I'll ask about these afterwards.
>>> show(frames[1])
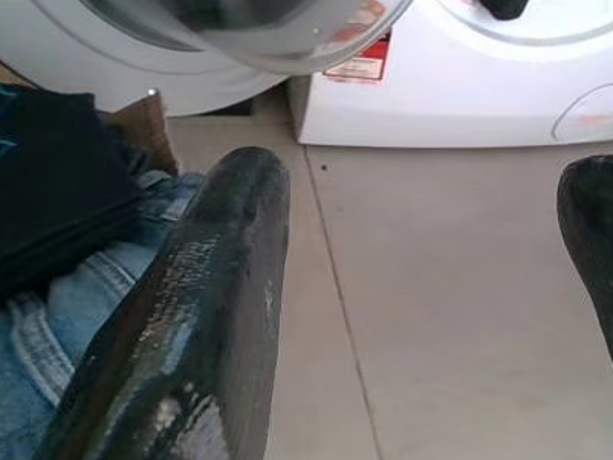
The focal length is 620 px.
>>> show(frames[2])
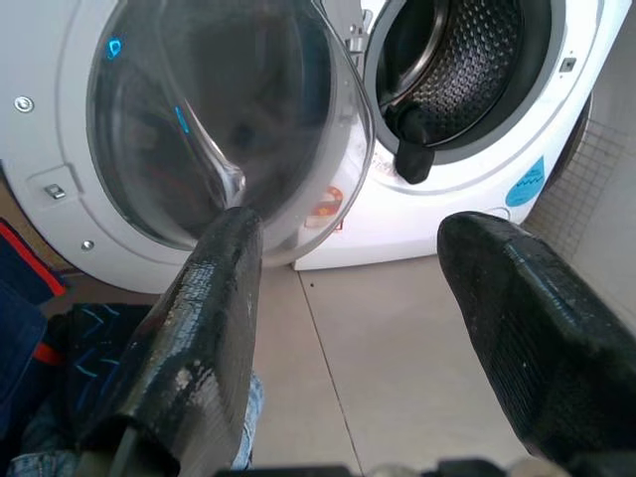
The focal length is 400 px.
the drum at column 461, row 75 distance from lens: 74.2 cm
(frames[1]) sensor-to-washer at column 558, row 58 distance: 73.4 cm
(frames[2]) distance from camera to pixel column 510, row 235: 7.5 cm
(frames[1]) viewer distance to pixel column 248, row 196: 7.9 cm
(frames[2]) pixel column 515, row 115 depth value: 71.4 cm
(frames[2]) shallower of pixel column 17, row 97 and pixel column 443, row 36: pixel column 17, row 97
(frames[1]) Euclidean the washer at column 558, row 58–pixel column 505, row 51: 8.3 cm
